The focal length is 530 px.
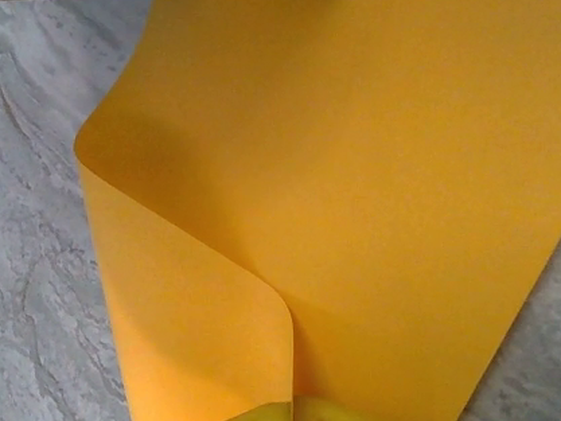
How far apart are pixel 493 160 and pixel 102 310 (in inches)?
3.96

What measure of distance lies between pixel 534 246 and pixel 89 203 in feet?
0.346

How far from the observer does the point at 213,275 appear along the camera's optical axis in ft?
0.353

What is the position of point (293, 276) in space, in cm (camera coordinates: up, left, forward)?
(-1.2, -0.2, 9.6)

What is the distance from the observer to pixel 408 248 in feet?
0.272

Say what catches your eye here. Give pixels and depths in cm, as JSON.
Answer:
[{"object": "paper", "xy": [258, 355], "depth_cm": 9.9}]

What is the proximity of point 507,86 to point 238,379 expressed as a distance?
0.071 m

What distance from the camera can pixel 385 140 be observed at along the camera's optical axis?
86 mm

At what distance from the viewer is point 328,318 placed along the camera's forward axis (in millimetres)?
91

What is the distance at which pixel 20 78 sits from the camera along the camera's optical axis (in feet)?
0.515

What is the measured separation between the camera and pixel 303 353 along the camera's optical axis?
0.094 metres

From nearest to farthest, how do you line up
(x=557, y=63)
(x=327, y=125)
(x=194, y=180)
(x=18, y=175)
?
(x=557, y=63)
(x=327, y=125)
(x=194, y=180)
(x=18, y=175)

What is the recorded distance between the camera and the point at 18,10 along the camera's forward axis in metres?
0.157

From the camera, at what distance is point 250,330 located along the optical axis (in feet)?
0.331

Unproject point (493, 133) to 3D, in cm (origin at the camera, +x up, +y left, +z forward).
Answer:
(1.1, -3.1, 7.6)

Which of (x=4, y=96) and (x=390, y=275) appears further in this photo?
(x=4, y=96)

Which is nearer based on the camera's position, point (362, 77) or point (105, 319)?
point (362, 77)

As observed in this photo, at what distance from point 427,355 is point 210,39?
0.245 feet
